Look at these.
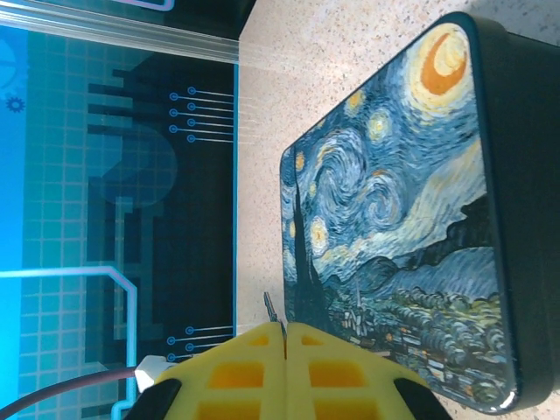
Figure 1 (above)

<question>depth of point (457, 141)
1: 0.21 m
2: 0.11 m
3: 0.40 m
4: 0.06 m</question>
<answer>2</answer>
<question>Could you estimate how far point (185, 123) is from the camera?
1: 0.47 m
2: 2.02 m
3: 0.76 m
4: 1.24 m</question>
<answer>3</answer>
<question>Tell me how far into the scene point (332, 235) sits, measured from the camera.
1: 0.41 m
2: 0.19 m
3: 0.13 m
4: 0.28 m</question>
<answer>2</answer>
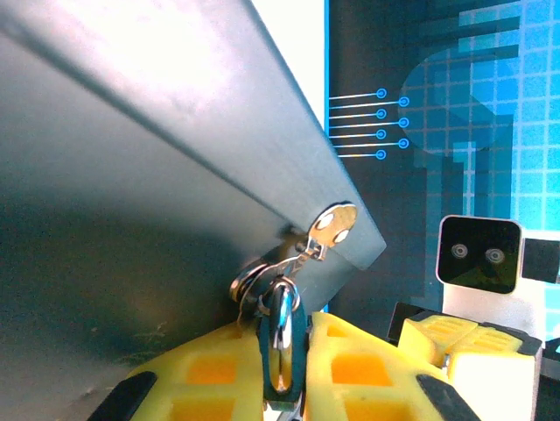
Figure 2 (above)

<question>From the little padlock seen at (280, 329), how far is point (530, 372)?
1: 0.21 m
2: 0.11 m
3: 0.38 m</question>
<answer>2</answer>
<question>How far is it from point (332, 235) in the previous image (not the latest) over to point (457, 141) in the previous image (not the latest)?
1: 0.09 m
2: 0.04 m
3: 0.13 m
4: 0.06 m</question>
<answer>1</answer>
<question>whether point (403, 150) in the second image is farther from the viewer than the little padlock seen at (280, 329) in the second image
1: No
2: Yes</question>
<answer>2</answer>
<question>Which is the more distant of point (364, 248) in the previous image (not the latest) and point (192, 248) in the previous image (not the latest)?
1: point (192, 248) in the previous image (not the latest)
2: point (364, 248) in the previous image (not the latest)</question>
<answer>1</answer>
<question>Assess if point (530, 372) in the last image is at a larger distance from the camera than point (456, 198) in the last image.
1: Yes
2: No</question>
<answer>2</answer>
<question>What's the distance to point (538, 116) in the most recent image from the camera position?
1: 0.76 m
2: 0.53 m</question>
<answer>2</answer>
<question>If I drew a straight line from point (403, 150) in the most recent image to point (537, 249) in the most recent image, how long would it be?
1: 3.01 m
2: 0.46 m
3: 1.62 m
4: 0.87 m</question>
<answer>2</answer>
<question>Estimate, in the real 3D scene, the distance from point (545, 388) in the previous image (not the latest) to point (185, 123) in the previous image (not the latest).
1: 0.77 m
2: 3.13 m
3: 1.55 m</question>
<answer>1</answer>
